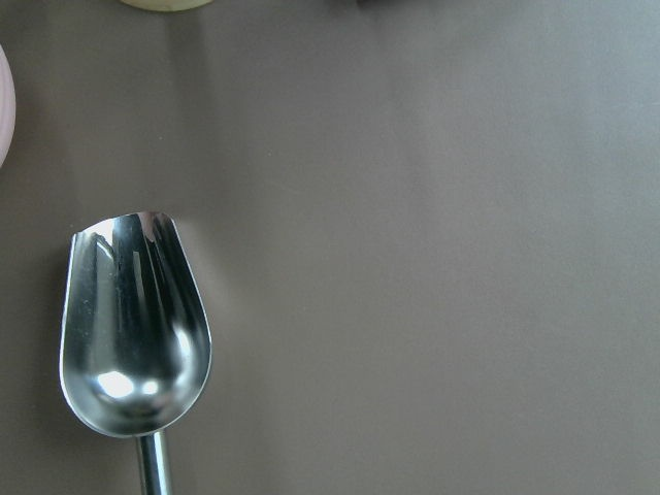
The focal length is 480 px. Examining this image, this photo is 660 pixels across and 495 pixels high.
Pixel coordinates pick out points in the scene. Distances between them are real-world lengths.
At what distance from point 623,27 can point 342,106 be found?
22.4cm

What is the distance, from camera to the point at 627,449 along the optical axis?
0.353 metres

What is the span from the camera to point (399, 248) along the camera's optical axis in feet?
1.161

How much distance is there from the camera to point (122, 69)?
0.353 m

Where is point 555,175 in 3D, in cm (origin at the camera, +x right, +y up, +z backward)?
(16.8, 5.3, -35.8)

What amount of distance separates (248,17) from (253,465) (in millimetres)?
331

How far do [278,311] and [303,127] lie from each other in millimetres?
138

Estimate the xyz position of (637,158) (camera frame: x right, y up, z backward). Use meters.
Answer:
(0.232, 0.066, -0.360)

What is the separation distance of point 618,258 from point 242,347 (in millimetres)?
287

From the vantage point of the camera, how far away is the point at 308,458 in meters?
0.348

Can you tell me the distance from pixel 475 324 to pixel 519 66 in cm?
19.7

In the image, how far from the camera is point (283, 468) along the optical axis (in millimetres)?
347

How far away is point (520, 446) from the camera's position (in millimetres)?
351

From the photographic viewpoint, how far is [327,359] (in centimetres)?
35.0

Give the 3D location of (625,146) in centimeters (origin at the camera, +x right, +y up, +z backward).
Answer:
(22.2, 7.5, -36.0)

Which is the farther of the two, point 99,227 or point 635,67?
point 635,67

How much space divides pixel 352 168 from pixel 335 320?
113mm

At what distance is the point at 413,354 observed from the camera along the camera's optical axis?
13.84 inches

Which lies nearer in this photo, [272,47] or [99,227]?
[99,227]

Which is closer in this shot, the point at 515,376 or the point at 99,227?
the point at 99,227

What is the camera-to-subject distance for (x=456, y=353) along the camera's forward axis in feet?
1.156
